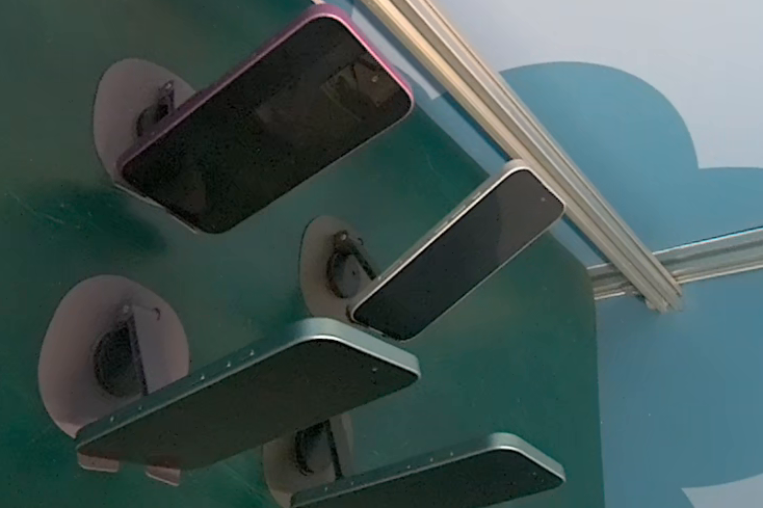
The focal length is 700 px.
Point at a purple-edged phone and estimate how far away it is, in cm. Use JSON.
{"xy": [313, 92], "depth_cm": 32.2}
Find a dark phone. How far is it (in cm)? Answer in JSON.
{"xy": [493, 470], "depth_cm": 35.1}
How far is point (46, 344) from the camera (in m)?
0.332
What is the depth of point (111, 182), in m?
0.377
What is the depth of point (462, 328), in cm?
63.1
